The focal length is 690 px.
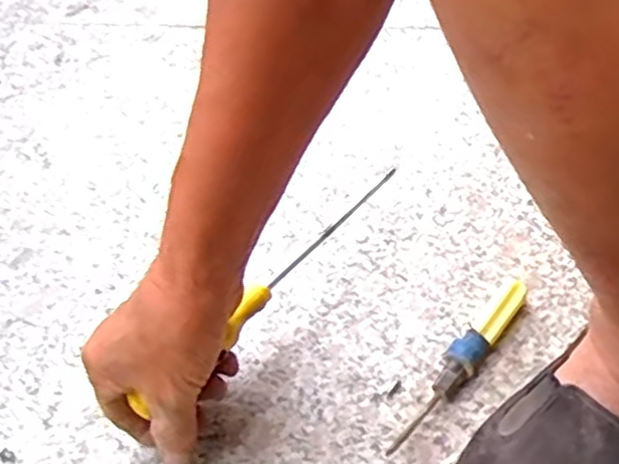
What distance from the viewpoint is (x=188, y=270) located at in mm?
351

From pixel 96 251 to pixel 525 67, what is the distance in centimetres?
45.7

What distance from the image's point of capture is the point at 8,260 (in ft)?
1.845

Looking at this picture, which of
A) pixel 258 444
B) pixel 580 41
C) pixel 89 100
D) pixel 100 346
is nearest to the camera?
pixel 580 41

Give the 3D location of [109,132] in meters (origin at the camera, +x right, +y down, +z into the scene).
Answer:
(-0.191, -0.096, 0.675)

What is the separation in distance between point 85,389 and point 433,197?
29.3 cm

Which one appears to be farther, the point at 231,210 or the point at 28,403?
the point at 28,403

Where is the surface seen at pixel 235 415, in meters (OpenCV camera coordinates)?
(-0.046, 0.115, 0.444)

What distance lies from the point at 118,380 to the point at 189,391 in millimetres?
38

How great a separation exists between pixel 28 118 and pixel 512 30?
0.628 metres

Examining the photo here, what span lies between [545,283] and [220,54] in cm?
28.9

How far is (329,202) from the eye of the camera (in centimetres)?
56.9

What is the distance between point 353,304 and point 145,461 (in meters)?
0.168

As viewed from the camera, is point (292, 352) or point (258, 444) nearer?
point (258, 444)

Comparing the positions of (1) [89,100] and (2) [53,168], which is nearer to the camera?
(2) [53,168]

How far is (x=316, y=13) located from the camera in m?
0.309

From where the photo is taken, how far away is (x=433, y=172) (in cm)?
57.7

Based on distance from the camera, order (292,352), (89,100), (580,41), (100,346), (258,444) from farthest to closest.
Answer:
(89,100) → (292,352) → (258,444) → (100,346) → (580,41)

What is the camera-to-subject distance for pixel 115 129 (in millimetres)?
677

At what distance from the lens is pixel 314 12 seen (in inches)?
12.12

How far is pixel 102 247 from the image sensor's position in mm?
565

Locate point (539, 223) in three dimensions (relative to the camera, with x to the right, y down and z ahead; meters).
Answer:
(0.176, -0.006, 0.522)

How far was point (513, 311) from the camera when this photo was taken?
17.99 inches
